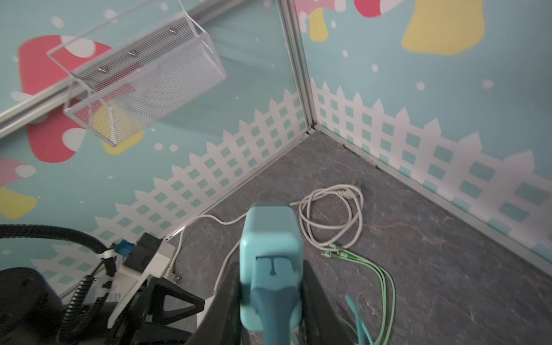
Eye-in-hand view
Any idea how far pixel (410, 211) is from the teal plug at (270, 239)? Roughly 0.458 metres.
Looking at this photo, what's the depth of the teal plug at (270, 239)? About 0.077 metres from the camera.
How far does pixel (488, 157) lie from the point of view of this shot? I'd say 0.318 metres.
Need depth of pixel (392, 183) from the camera. It's roughly 0.469 metres from the lens.
Please tell me the depth of pixel (406, 49) as seen from the camera. Maybe 0.335 metres.
Give the 3D distance separating pixel (458, 216) and pixel (488, 157). Just about 0.133 metres.
Range to pixel (458, 216)? It's about 0.390 metres away.
